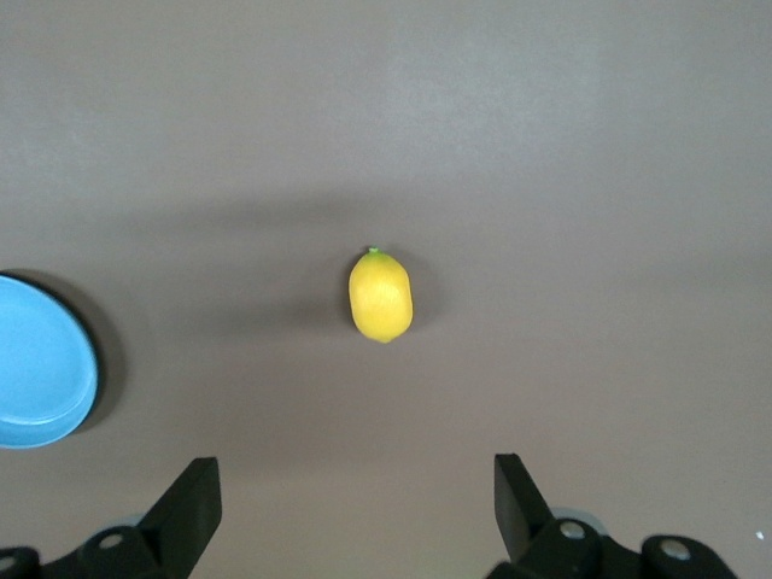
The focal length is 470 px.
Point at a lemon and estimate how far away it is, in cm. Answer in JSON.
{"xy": [379, 282], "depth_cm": 42.5}
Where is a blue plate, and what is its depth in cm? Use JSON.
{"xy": [50, 374], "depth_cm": 50.2}
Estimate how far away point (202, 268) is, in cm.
47.8
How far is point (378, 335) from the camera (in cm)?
44.2
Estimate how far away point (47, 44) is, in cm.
42.0
